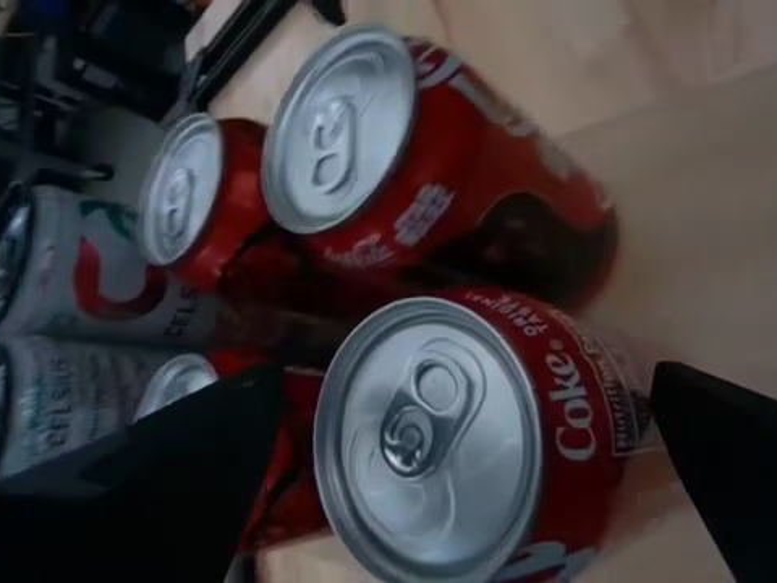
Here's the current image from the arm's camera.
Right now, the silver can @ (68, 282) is 15.1 centimeters from the gripper tips.
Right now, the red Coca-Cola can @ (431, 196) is 4.5 centimeters from the gripper tips.
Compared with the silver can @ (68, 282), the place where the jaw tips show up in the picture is lower.
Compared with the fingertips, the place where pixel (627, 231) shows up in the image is higher.
